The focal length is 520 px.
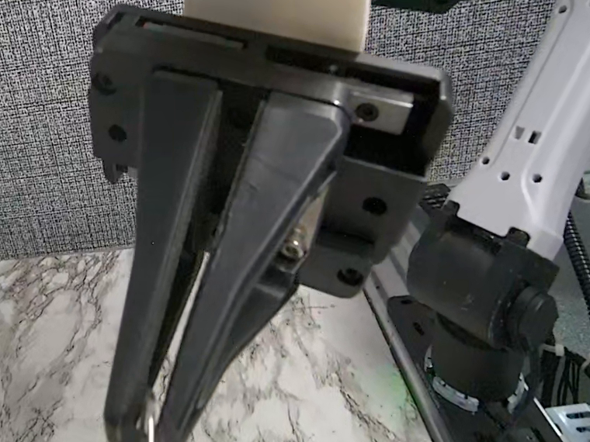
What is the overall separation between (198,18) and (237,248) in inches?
2.73

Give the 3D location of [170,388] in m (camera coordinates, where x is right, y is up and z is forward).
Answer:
(-0.026, -0.031, 0.106)

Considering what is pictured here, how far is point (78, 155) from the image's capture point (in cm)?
65.1

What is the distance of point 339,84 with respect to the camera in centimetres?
13.9

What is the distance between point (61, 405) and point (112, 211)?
0.300 m

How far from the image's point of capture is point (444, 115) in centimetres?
14.8

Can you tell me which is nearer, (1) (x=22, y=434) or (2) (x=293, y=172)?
(2) (x=293, y=172)

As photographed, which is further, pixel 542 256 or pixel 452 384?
pixel 452 384

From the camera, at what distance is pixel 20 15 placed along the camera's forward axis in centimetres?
54.5

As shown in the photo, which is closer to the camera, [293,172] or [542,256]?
[293,172]

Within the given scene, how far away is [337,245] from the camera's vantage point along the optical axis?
17.0cm

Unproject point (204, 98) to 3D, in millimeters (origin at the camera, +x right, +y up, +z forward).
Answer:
(-23, 29, 128)

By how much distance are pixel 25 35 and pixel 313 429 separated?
503mm

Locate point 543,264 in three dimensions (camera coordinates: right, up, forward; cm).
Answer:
(15.6, -2.4, 42.0)

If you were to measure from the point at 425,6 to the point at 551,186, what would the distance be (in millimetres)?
210

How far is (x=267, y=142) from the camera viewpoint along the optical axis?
12.5 centimetres

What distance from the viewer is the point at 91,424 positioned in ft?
1.474

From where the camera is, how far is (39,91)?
0.596 metres

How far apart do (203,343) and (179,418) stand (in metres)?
0.014

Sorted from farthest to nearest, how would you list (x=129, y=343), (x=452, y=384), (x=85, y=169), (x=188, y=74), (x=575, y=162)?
1. (x=85, y=169)
2. (x=452, y=384)
3. (x=575, y=162)
4. (x=188, y=74)
5. (x=129, y=343)

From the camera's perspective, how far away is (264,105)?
0.129 meters

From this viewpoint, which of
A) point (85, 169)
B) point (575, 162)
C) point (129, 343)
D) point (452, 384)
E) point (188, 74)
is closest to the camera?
point (129, 343)

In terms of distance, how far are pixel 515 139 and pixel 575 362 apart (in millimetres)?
226
